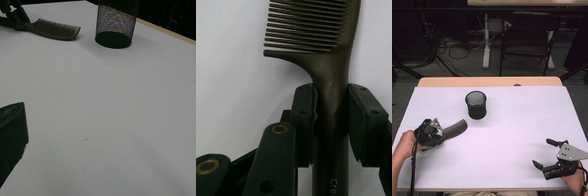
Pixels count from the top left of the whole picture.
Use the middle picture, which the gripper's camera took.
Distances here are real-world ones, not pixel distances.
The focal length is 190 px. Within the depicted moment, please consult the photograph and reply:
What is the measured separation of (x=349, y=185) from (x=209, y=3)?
0.433 feet

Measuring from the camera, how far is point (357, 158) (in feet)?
0.250

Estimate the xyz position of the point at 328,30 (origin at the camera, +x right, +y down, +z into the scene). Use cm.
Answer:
(1.7, -3.2, 9.0)

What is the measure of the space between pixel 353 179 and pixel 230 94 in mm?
82

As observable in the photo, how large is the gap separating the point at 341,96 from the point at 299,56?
0.027m

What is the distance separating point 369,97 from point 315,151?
3.4cm

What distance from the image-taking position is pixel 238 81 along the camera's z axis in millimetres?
113

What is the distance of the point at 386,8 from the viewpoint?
0.334 ft

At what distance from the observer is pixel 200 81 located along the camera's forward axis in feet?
0.385

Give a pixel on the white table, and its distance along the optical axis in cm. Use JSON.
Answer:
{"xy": [200, 60], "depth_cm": 11.9}

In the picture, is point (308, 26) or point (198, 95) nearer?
point (308, 26)

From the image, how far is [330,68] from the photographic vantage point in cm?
8.9

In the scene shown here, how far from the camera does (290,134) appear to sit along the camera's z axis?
68mm

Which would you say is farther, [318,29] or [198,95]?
[198,95]

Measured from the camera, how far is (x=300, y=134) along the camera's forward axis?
73 mm

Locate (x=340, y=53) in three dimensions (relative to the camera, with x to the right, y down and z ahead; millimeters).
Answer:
(22, -21, 89)

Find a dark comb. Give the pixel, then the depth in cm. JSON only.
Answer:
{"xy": [325, 47], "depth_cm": 9.0}

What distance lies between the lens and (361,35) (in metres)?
0.103
